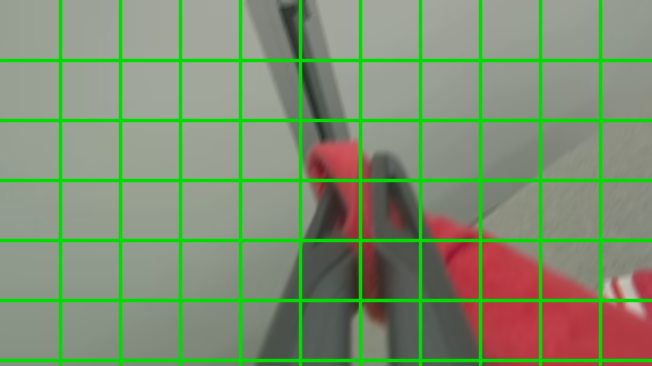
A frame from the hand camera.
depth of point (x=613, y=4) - 26.1 inches.
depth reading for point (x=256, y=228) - 20.9 inches.
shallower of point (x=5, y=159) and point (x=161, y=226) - Point (x=5, y=159).
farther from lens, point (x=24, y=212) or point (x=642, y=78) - Point (x=642, y=78).
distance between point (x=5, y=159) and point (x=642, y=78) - 35.2 inches.
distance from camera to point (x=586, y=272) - 11.2 inches.
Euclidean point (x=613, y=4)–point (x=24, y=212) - 30.3 inches.
